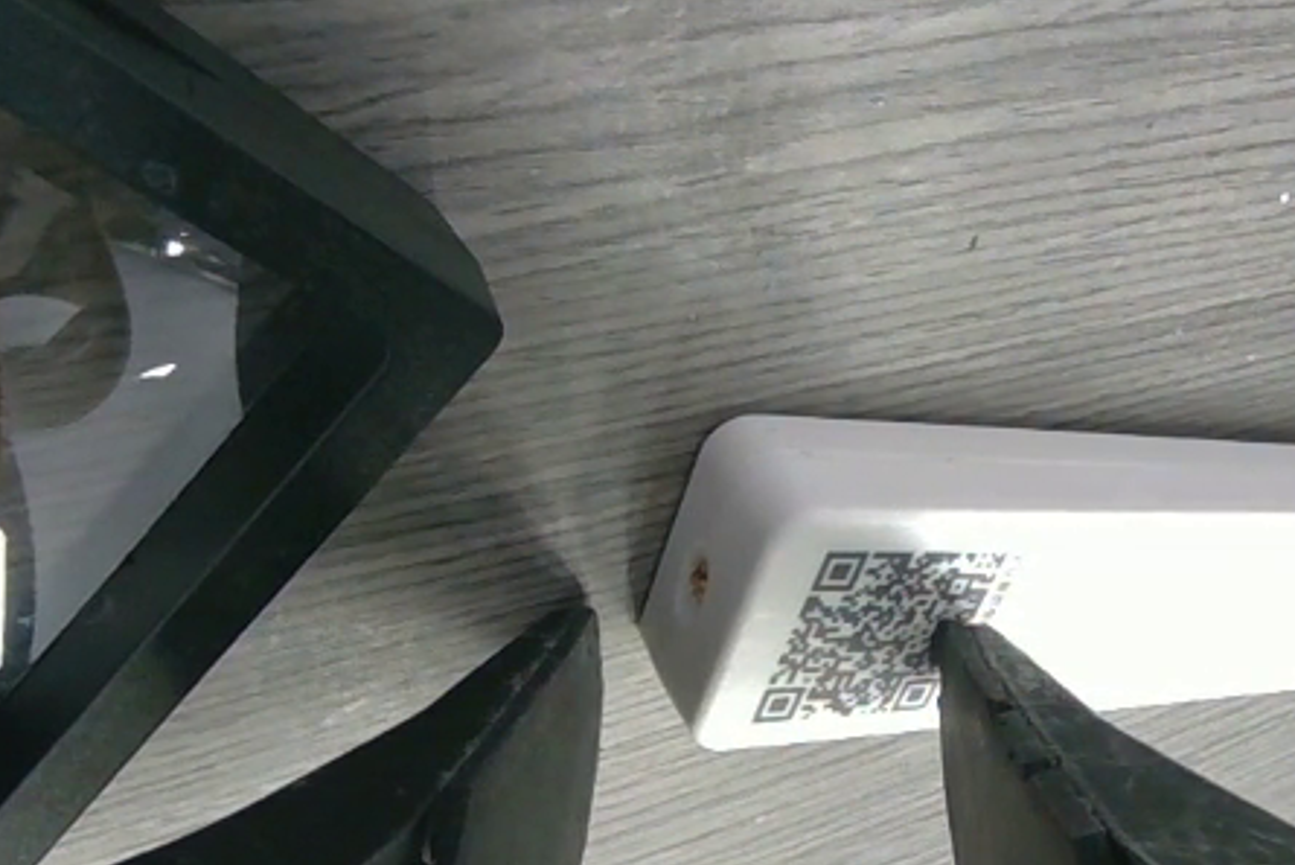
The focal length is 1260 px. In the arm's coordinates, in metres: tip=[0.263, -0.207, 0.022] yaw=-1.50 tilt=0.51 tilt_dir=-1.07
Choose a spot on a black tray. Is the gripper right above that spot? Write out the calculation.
Black tray: pixel (280, 219)
Going straight down, the gripper lands at: (759, 638)
Error right in the image ~ -0.041 m
Error up in the image ~ 0.069 m
Image right, in the arm's axes = (cos(yaw), sin(yaw)) = (cos(-1.50), sin(-1.50)) = (0.071, -0.997)
Image up, in the arm's axes = (-sin(yaw), cos(yaw)) = (0.997, 0.071)
Move = error right * image right + error up * image up = -0.041 * (0.071, -0.997) + 0.069 * (0.997, 0.071) = (0.066, 0.046) m
Goal = tip + move = (0.263, -0.207) + (0.066, 0.046) = (0.329, -0.161) m
Distance to move = sqrt(0.066**2 + 0.046**2) = 0.080 m
Lined up (within 0.02 m)? 0.080 >= 0.02, so no
